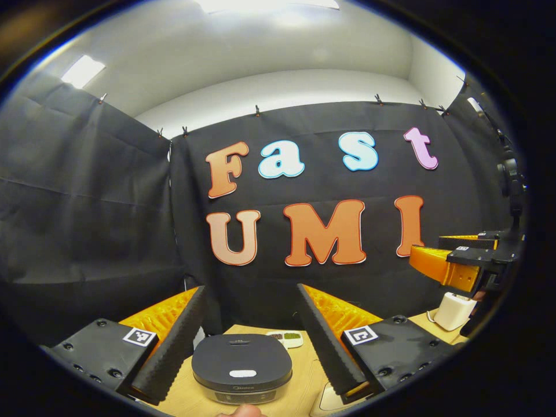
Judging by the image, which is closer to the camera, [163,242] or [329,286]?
[329,286]

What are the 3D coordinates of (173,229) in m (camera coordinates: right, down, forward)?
(-0.650, 0.148, 1.021)

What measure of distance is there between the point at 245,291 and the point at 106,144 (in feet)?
3.76

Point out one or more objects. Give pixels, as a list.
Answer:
- rice cooker [242, 368]
- table [304, 376]

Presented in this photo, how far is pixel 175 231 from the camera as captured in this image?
1.04 meters

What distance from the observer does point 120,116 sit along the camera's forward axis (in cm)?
65.5

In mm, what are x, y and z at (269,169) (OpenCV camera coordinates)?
(-42, -221, 918)

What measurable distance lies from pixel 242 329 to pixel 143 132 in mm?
1461

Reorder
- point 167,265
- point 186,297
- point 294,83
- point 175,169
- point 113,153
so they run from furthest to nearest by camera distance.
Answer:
point 294,83 > point 175,169 > point 167,265 > point 113,153 > point 186,297

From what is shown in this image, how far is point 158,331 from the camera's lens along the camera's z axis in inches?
2.46

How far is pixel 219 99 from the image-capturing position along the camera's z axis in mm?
1566

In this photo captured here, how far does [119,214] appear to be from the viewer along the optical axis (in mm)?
620

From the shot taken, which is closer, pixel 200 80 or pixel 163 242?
pixel 163 242

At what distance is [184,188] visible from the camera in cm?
108.8

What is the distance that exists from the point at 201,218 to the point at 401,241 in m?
1.06

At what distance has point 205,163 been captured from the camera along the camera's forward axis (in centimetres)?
107.7

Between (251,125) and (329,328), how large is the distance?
1164 millimetres

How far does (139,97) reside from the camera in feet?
4.71
